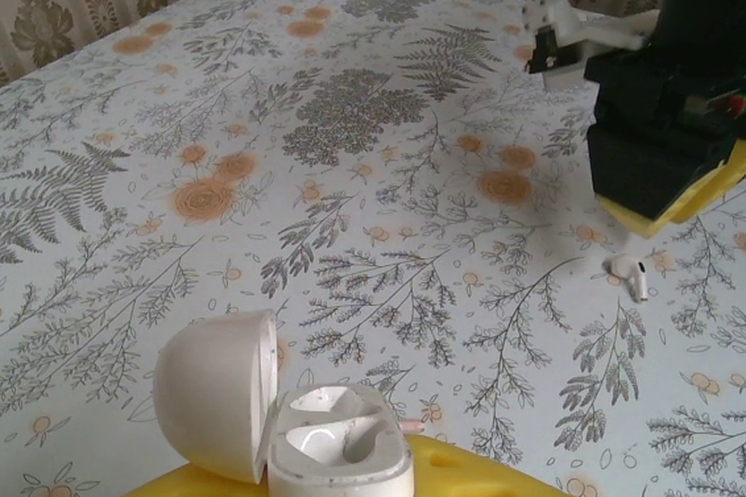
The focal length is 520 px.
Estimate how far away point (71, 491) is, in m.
0.239
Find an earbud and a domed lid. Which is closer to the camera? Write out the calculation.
Earbud: pixel (625, 266), depth ≈ 32.5 cm
Domed lid: pixel (215, 382), depth ≈ 6.5 cm
Depths: 6.5 < 32.5
Closer: domed lid
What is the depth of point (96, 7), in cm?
54.2
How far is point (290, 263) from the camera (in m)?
0.330
